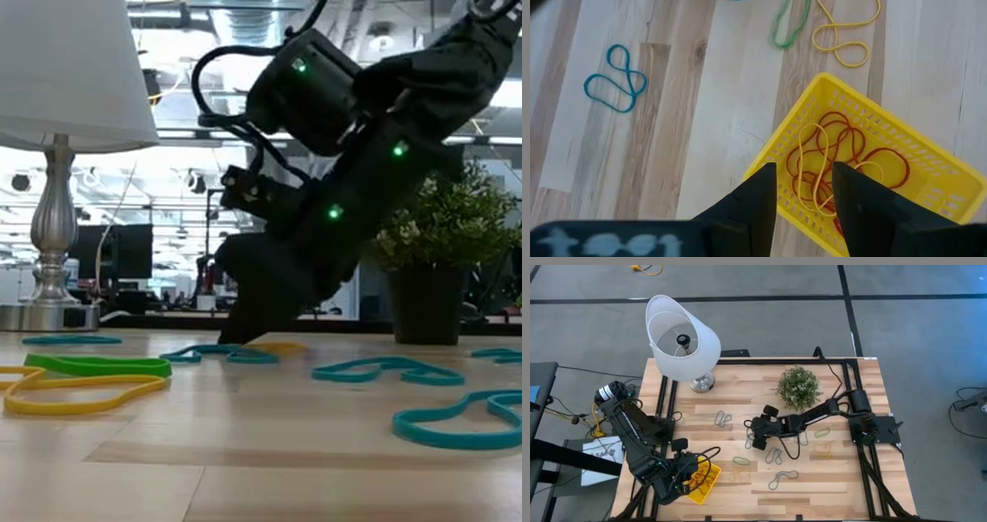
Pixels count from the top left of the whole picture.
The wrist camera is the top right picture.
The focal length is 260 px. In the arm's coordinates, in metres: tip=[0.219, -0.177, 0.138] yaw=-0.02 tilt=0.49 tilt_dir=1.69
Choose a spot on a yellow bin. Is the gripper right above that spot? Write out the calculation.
Yellow bin: at (939, 185)
Where the gripper would land: (805, 168)
Offset right in the picture ~ 0.118 m
Offset up in the picture ~ -0.015 m
Picture right, in the arm's axes = (cos(yaw), sin(yaw)) = (cos(-0.02), sin(-0.02)) = (1.000, -0.020)
Picture up, in the arm's axes = (-sin(yaw), cos(yaw)) = (0.020, 1.000)
Move = offset right * picture right + offset up * picture up = 0.118 * (1.000, -0.020) + (-0.015) * (0.020, 1.000) = (0.118, -0.017) m
Goal = tip + move = (0.219, -0.177) + (0.118, -0.017) = (0.337, -0.194) m
Distance to move = sqrt(0.118**2 + (-0.017)**2) = 0.119 m
Lined up (within 0.02 m)? 0.119 >= 0.02, so no
